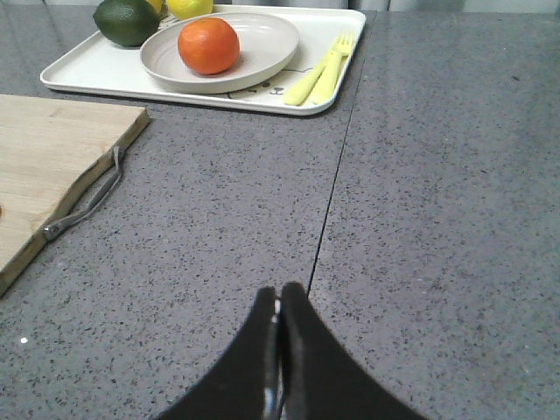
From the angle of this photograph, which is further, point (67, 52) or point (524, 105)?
point (67, 52)

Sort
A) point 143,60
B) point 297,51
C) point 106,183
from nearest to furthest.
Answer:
point 106,183 < point 143,60 < point 297,51

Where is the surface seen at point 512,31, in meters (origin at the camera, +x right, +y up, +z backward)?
(0.310, 0.223, -0.573)

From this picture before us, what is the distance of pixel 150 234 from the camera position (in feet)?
1.163

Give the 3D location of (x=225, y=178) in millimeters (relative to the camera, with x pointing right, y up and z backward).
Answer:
(-48, 19, -398)

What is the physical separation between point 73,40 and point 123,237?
0.440 metres

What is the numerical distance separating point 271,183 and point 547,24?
1.529 feet

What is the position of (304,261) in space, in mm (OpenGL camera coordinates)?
(21, -46, -323)

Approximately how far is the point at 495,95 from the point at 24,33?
2.257 feet

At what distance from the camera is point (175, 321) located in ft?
0.969

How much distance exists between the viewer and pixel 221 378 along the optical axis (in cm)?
7.2

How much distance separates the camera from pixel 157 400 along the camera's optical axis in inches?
10.20

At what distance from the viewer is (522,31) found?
0.571 meters

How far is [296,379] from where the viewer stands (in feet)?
0.242

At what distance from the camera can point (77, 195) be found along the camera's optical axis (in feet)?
1.263

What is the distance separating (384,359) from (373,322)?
25mm

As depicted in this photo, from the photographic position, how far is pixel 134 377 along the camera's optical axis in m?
0.270

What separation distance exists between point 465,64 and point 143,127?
38.1 cm

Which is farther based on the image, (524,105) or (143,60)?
(143,60)

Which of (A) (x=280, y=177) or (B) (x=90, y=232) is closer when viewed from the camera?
(B) (x=90, y=232)

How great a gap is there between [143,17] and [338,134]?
334 millimetres

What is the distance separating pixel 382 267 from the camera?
0.314 metres

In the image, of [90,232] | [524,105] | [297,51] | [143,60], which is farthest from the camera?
[297,51]
